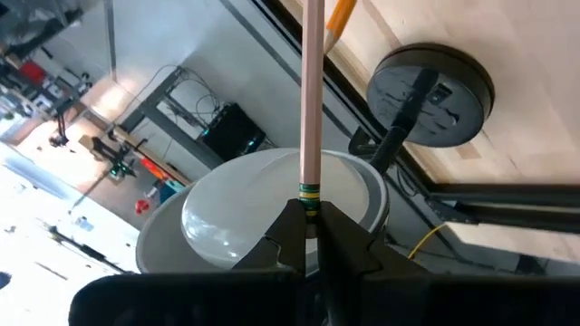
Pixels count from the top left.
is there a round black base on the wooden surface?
yes, there is

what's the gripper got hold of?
a pale pink pencil

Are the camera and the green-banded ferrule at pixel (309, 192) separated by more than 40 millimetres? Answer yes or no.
Yes

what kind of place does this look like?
it looks like a cluttered workshop or lab with a light wooden tabletop.

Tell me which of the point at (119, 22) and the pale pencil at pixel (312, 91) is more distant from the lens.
The point at (119, 22)

